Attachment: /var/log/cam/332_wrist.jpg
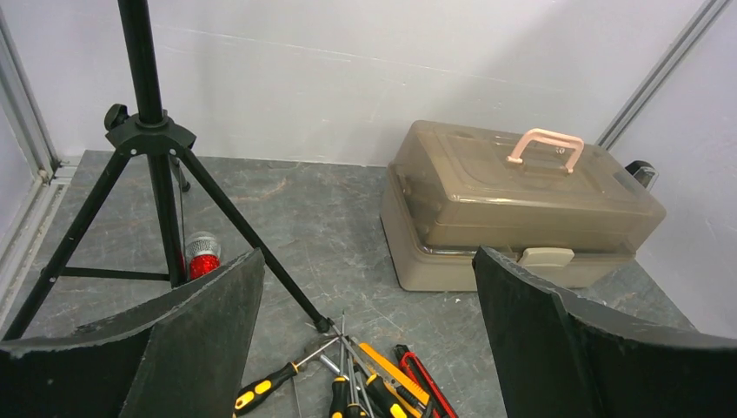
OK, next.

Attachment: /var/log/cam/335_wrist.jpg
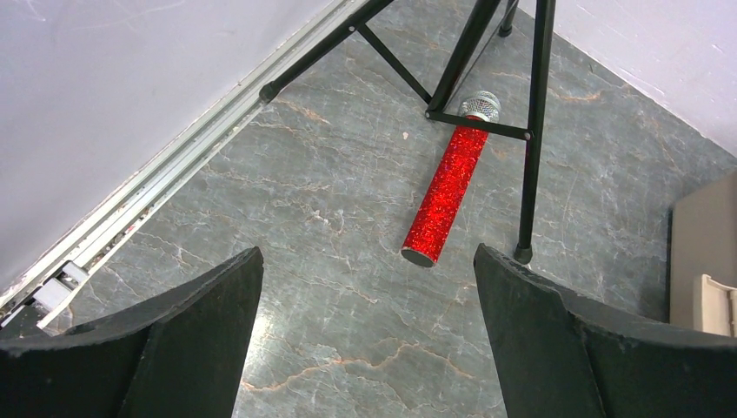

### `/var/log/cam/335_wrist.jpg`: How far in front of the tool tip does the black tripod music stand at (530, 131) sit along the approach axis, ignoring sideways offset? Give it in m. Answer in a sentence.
The black tripod music stand at (530, 131) is 0.183 m ahead.

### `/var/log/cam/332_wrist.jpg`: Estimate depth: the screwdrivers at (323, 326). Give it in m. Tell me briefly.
Looks like 0.507 m.

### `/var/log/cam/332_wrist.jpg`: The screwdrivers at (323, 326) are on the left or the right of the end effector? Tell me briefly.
Left for the screwdrivers at (323, 326).

